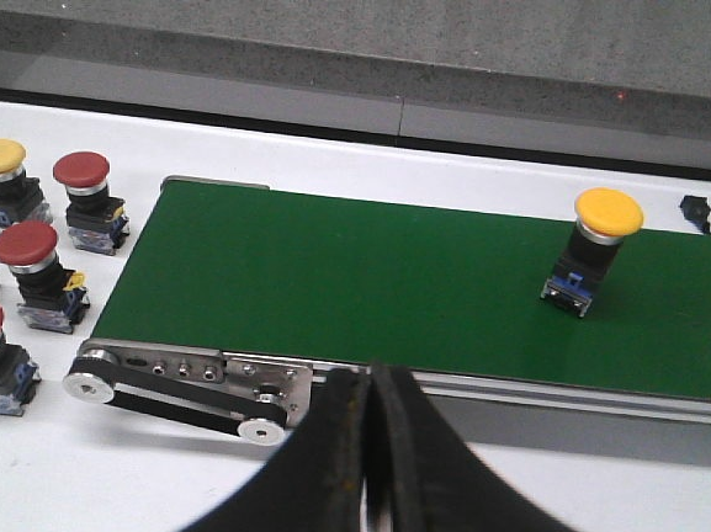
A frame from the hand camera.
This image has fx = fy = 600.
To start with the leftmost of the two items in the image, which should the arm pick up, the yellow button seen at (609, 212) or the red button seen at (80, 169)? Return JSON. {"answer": "the red button"}
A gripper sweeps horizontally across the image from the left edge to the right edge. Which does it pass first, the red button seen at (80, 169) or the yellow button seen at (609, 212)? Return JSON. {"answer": "the red button"}
